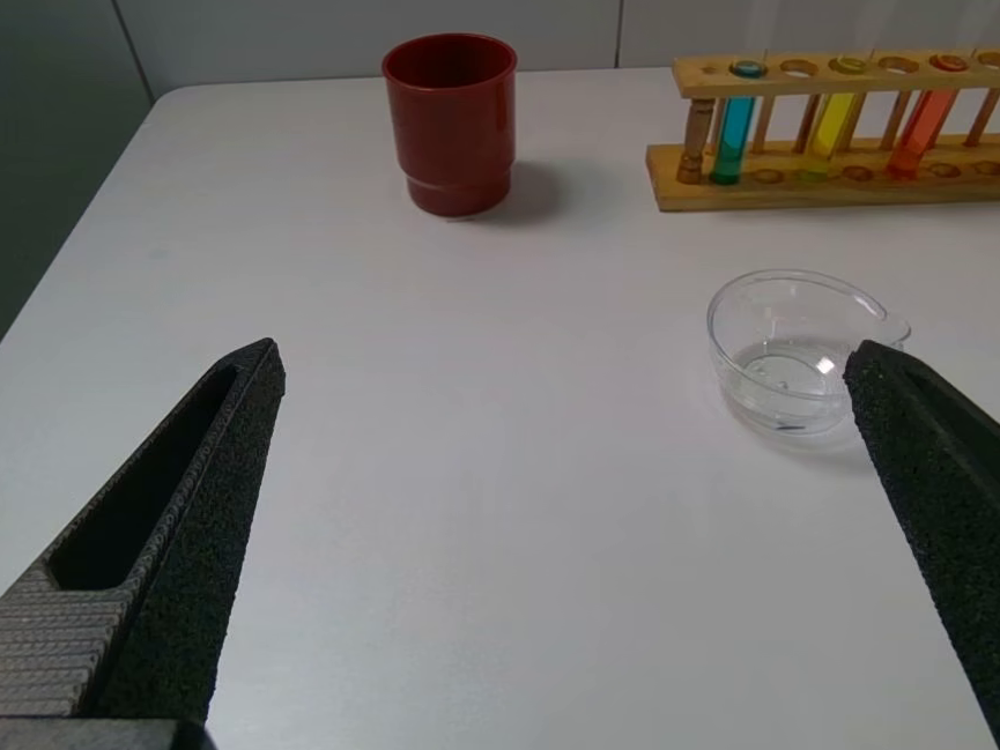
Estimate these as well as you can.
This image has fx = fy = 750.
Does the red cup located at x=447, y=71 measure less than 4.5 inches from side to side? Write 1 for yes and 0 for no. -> 1
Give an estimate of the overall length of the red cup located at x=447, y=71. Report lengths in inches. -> Roughly 4.6 inches.
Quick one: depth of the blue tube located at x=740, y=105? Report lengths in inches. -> Depth: 17.7 inches.
